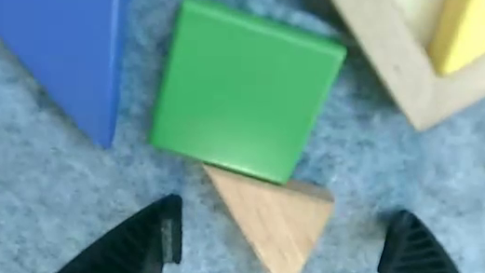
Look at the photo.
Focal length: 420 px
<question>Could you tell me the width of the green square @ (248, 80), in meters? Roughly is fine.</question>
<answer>Maybe 0.03 m.</answer>
